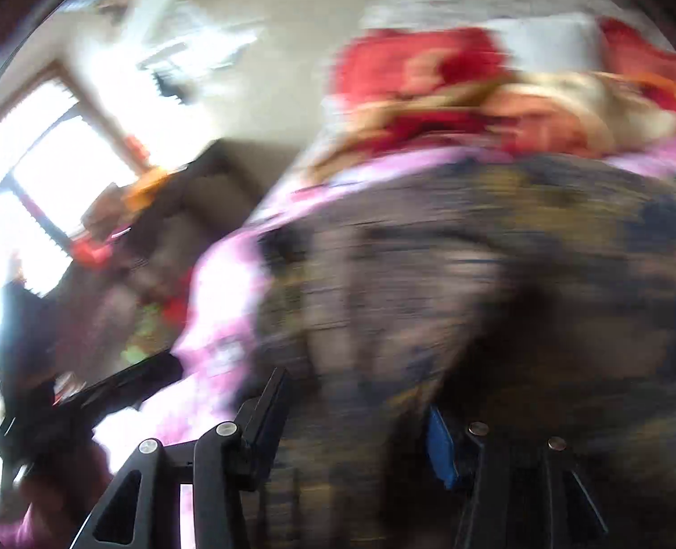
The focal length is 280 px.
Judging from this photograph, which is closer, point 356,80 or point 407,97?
point 407,97

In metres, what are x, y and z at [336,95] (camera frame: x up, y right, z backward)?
(0.510, -0.009, -0.664)

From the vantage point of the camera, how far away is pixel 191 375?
0.855 feet

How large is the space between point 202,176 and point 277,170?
0.44 meters

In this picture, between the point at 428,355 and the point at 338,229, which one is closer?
the point at 428,355

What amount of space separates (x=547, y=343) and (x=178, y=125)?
6.455 feet

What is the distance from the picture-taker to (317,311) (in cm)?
16.7

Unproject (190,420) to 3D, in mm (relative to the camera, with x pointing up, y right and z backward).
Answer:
(-145, -154, -226)

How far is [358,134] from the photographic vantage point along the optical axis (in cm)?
24.7

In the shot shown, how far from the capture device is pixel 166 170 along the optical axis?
129.0 centimetres

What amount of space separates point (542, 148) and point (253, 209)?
180.4 centimetres

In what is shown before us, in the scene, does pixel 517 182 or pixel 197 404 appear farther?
pixel 197 404

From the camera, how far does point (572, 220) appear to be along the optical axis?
9.8 cm

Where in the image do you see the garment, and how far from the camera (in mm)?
[478,278], 117 mm

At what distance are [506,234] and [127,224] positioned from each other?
158.6 centimetres

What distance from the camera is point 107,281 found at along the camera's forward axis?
1.34 meters

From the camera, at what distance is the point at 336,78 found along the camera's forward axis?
2.082 ft

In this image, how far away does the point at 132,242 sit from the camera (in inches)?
42.17
